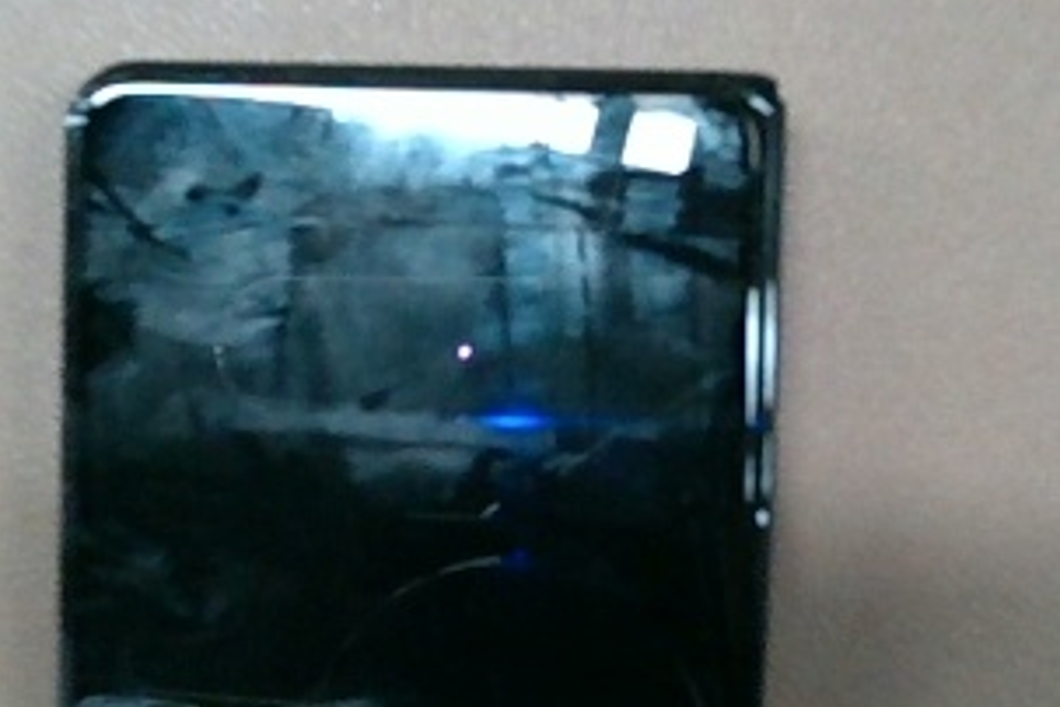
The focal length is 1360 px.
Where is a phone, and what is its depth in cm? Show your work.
Pixel: (418, 337)
Endpoints: (65, 645), (761, 654)
Size in the image = √((761 − 65)² + (654 − 645)²) = 696 px
Actual size ≈ 6.9 cm
Distance = focal length × actual size ÷ size in the image = 1360 × 6.9 ÷ 696 = 13.5 cm
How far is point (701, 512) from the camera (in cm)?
13.0
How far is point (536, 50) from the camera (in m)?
0.139
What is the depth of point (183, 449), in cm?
13.2
